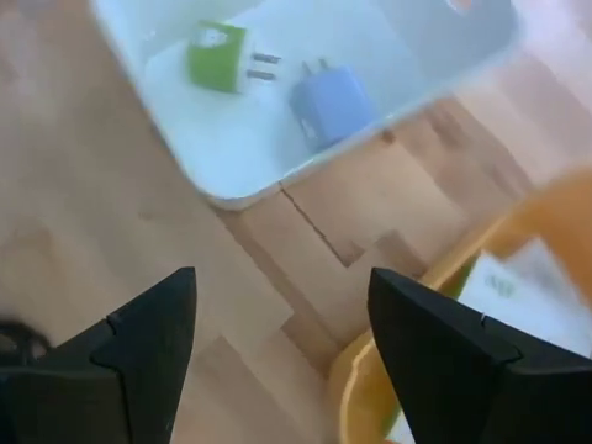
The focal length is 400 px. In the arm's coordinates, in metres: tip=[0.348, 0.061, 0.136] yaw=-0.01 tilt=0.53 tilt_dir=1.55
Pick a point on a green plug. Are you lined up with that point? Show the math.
Green plug: at (218, 57)
Going straight down, the gripper lands at: (267, 292)
Gap right in the picture ≈ -0.031 m
Gap up in the picture ≈ 0.141 m
Picture right, in the arm's axes = (cos(yaw), sin(yaw)) = (cos(-0.01), sin(-0.01)) = (1.000, -0.010)
Picture up, in the arm's axes = (-sin(yaw), cos(yaw)) = (0.010, 1.000)
Move = gap right × picture right + gap up × picture up = -0.031 × (1.000, -0.010) + 0.141 × (0.010, 1.000) = (-0.030, 0.141) m
Goal = tip + move = (0.348, 0.061) + (-0.030, 0.141) = (0.318, 0.202) m
Length of the move = √((-0.030)² + 0.141²) = 0.144 m
Lined up (within 0.02 m)? 0.144 ≥ 0.02, so no
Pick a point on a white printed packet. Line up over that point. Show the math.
White printed packet: at (532, 290)
Going straight down, the gripper lands at: (267, 292)
Gap right in the picture ≈ 0.166 m
Gap up in the picture ≈ 0.002 m
Picture right, in the arm's axes = (cos(yaw), sin(yaw)) = (cos(-0.01), sin(-0.01)) = (1.000, -0.010)
Picture up, in the arm's axes = (-sin(yaw), cos(yaw)) = (0.010, 1.000)
Move = gap right × picture right + gap up × picture up = 0.166 × (1.000, -0.010) + 0.002 × (0.010, 1.000) = (0.166, 0.000) m
Goal = tip + move = (0.348, 0.061) + (0.166, 0.000) = (0.514, 0.061) m
Length of the move = √(0.166² + 0.000²) = 0.166 m
Already lined up (within 0.02 m)? 0.166 ≥ 0.02, so no
